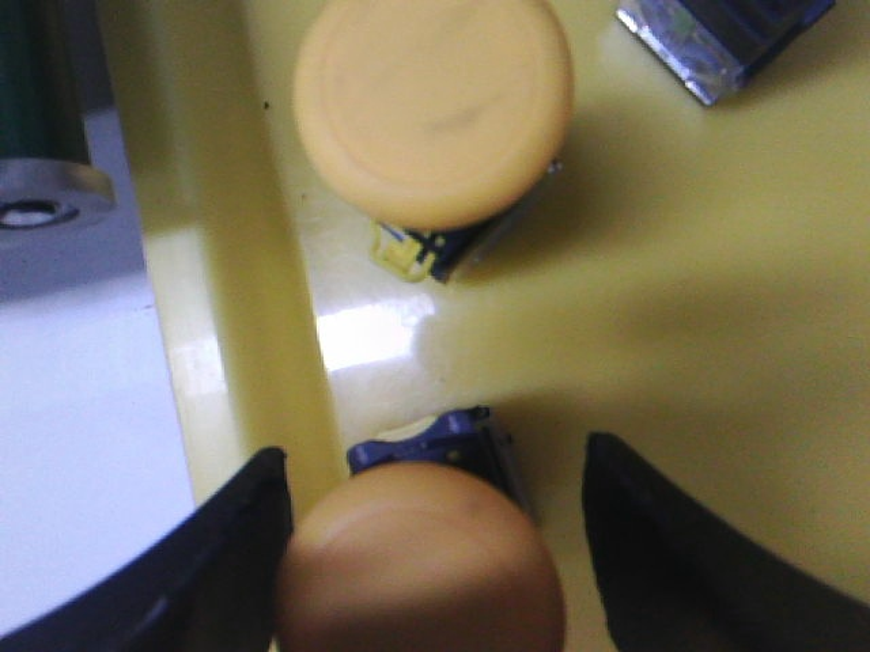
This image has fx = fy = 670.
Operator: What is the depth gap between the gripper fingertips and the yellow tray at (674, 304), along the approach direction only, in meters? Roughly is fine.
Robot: Looks like 0.05 m.
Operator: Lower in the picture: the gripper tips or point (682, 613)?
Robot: Point (682, 613) is lower in the picture.
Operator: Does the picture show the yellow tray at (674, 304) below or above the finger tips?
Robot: The yellow tray at (674, 304) appears above the finger tips in the picture.
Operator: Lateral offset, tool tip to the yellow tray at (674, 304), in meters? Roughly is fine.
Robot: 0.05 m to the right.
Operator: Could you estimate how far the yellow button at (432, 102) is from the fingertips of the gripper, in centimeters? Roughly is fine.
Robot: 7 cm, roughly.
